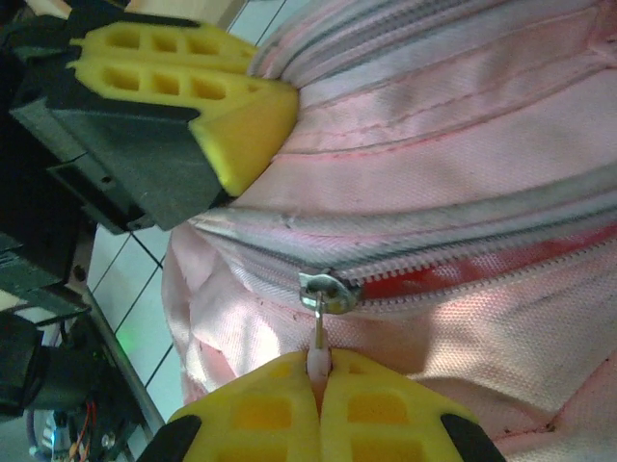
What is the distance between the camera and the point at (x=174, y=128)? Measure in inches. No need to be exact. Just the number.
4

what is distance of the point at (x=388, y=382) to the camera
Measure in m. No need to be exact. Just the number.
0.07

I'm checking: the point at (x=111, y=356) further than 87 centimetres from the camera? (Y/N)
N

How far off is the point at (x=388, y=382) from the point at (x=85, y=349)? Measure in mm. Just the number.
478

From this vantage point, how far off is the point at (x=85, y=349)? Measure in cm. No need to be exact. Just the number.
45

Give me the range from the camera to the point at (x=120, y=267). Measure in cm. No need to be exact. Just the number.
50

